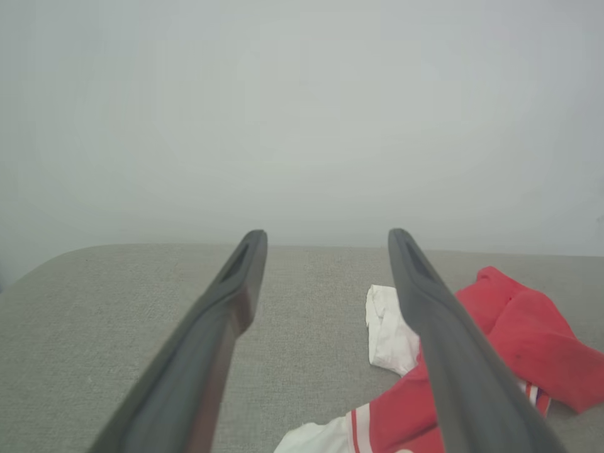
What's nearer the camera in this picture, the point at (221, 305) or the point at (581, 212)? point at (221, 305)
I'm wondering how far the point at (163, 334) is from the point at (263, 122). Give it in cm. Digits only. 40.2
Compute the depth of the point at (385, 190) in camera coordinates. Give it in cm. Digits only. 63.5
